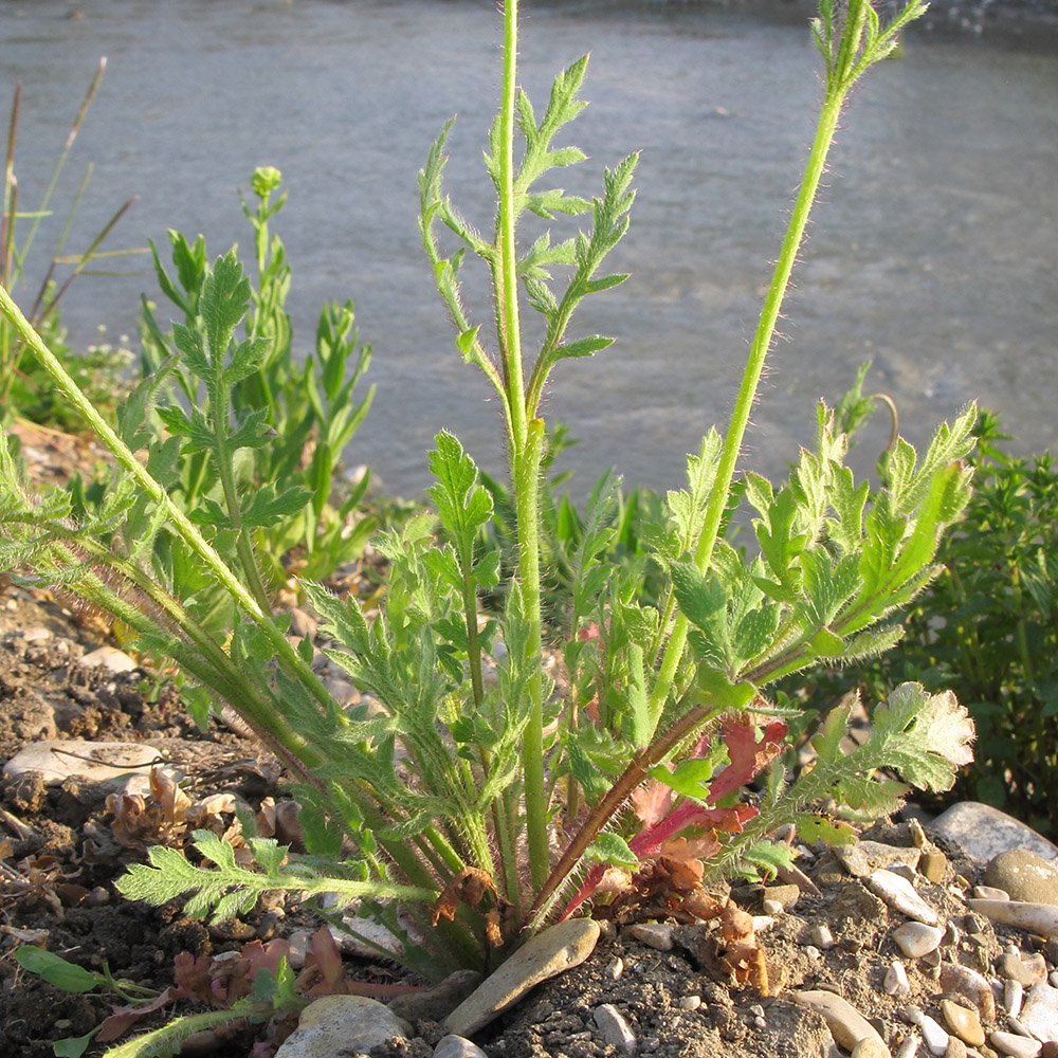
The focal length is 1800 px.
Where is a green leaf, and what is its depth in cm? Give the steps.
Position in the image: (56, 969)
Edge pixels: (16, 951), (96, 986)
Size in pixels = √((96 − 16)² + (986 − 951)²) = 87 px
Real size ≈ 3.2 cm
Distance = focal length × real size / size in pixels = 1800 × 3.2 / 87 = 66.2 cm
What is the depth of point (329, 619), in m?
0.63
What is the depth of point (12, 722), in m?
0.87
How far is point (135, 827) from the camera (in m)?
0.77
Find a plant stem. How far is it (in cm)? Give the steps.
Position in the image: (751, 382)
Edge pixels: (656, 721), (836, 86)
Size in pixels = √((836 − 656)² + (721 − 86)²) = 660 px
Real size ≈ 22.3 cm
Distance = focal length × real size / size in pixels = 1800 × 22.3 / 660 = 60.8 cm
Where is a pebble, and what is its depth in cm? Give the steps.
Position in the image: (525, 972)
Edge pixels: (445, 1029), (595, 922)
Size in pixels = √((595 − 445)² + (1029 − 922)²) = 184 px
Real size ≈ 6.6 cm
Distance = focal length × real size / size in pixels = 1800 × 6.6 / 184 = 64.6 cm
